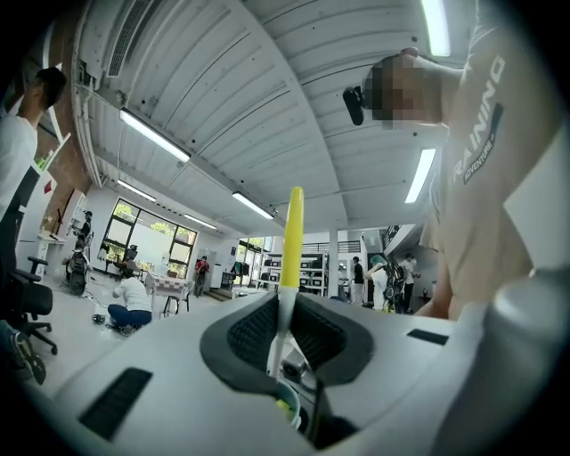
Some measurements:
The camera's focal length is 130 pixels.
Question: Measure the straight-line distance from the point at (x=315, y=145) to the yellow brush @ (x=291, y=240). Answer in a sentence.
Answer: The estimated distance from the yellow brush @ (x=291, y=240) to the point at (x=315, y=145) is 200.7 cm.

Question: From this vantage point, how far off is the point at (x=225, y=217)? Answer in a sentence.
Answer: The estimated depth of the point at (x=225, y=217) from the camera is 426.6 cm.

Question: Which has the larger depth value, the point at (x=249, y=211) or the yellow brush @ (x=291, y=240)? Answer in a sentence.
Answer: Between the point at (x=249, y=211) and the yellow brush @ (x=291, y=240), the more distant from the lens is the point at (x=249, y=211).

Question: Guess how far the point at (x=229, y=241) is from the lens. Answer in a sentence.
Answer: Along the camera's viewing axis, the point at (x=229, y=241) is 533.0 cm out.

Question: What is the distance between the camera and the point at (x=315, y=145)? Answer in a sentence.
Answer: The point at (x=315, y=145) has a depth from the camera of 168.9 cm.

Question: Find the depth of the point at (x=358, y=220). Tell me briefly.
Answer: The point at (x=358, y=220) is at a depth of 341.0 cm.

